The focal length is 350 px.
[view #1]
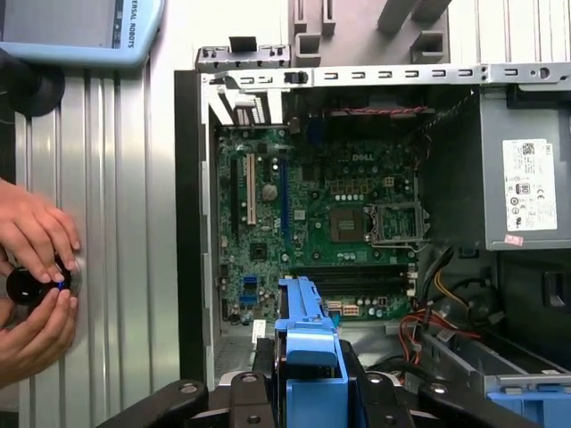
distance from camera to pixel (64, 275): 17.2 inches
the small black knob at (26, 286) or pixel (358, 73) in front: Pixel (358, 73)
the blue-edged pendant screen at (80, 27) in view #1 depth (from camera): 17.2 inches
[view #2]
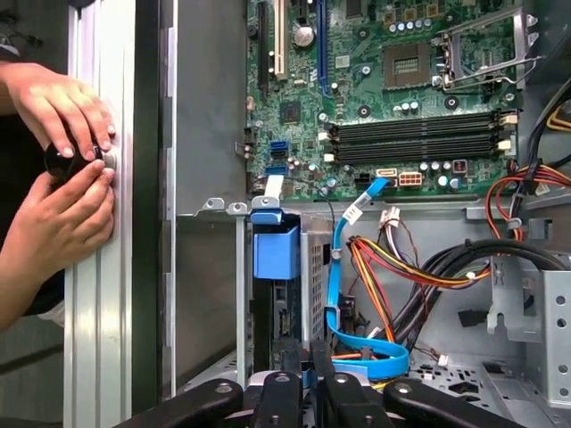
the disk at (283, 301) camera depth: 8.1 inches
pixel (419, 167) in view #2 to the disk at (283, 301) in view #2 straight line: 6.9 inches
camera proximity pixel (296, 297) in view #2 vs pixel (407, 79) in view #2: Pixel (296, 297) in view #2
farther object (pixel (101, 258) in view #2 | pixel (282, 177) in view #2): Pixel (101, 258) in view #2
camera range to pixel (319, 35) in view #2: 13.2 inches
